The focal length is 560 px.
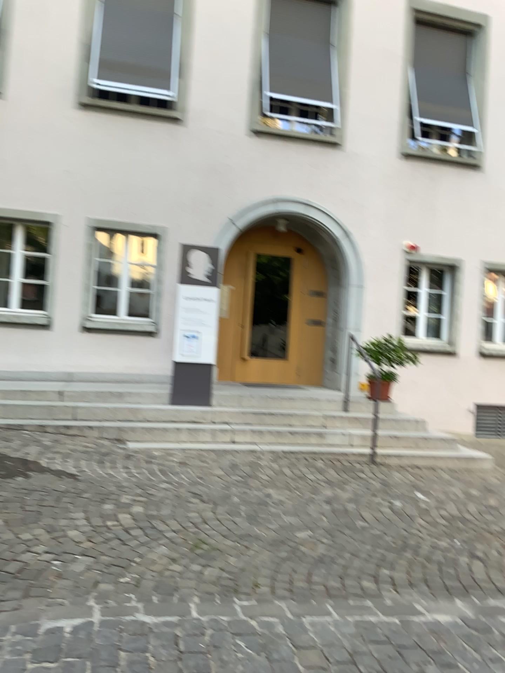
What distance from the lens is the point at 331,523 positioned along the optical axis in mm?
4098

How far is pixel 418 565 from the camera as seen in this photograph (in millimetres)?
3496

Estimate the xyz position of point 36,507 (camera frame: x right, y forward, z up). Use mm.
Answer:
(-1475, 3852, -1226)

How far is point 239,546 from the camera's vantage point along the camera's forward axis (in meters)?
3.56

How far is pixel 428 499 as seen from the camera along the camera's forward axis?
4805mm

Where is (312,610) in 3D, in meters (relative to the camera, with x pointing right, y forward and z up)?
(0.31, 2.81, -1.41)

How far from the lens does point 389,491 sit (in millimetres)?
4914

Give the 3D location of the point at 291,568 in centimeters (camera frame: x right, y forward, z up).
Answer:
(24, 331, -141)

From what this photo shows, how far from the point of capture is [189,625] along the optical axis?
255 centimetres

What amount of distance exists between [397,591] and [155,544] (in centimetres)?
146

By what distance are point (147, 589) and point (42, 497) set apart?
1.51 m

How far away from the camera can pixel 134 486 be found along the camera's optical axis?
14.9ft

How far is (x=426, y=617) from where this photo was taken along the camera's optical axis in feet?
9.25

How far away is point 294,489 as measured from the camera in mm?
4828
